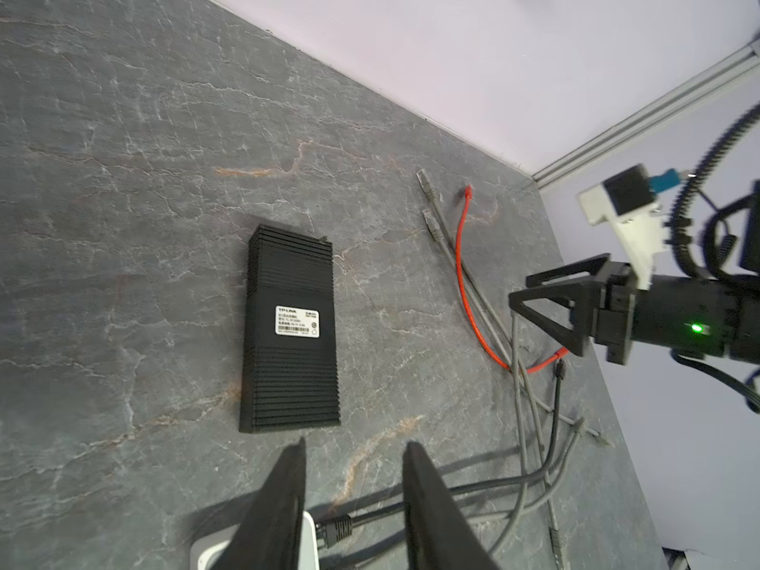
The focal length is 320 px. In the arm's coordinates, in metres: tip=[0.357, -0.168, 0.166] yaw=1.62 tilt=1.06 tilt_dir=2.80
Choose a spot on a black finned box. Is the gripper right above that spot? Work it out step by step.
Black finned box: at (290, 394)
Spot straight below the gripper: (211, 461)
Gap right in the image ≈ 0.039 m
Gap up in the image ≈ 0.037 m
Image right, in the arm's axes = (cos(yaw), sin(yaw)) = (cos(1.62), sin(1.62)) = (-0.049, 0.999)
Image up, in the arm's axes = (-sin(yaw), cos(yaw)) = (-0.999, -0.049)
Move = gap right × image right + gap up × image up = 0.039 × (-0.049, 0.999) + 0.037 × (-0.999, -0.049) = (-0.039, 0.037) m
Target = tip + move = (0.357, -0.168) + (-0.039, 0.037) = (0.318, -0.131) m
Distance to move = √((-0.039)² + 0.037²) = 0.054 m
Lined up (within 0.02 m)? 0.054 ≥ 0.02, so no
